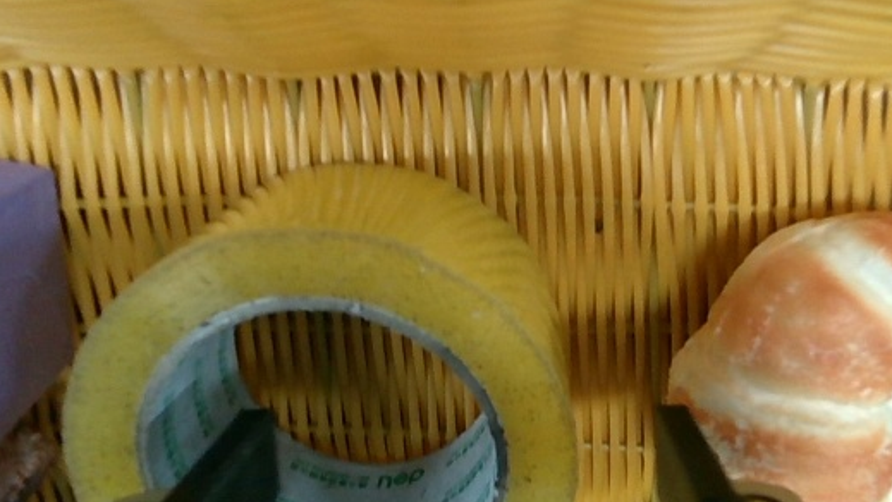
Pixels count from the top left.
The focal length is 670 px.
**Question:** Which way in the image would the croissant near (834,346) need to slide to cover the tape near (327,277), right or left?
**Answer:** left

**Question:** To crop this photo so the tape near (327,277) is cut out but the croissant near (834,346) stays in, which side should be trimmed: left or right?
**Answer:** left

